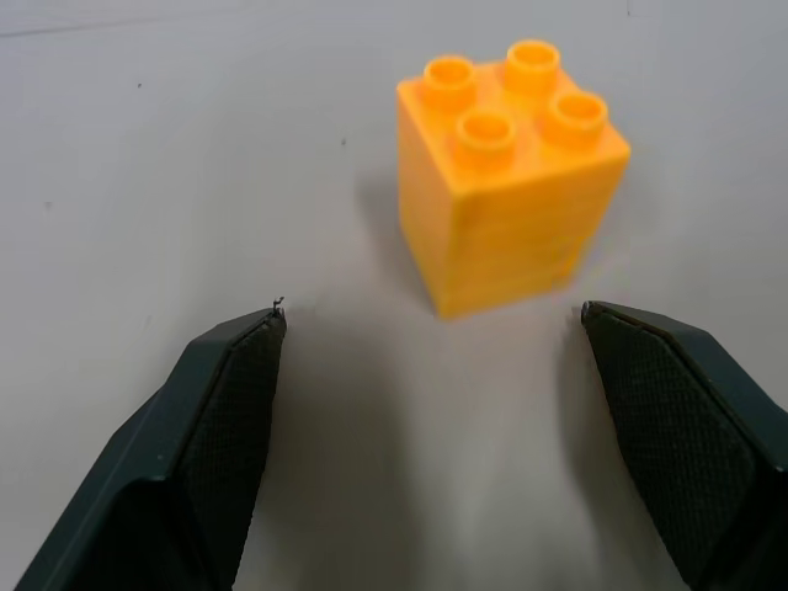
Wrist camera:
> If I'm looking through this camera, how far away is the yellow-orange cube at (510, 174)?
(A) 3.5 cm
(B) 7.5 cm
B
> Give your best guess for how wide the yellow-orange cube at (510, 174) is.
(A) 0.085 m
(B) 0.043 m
B
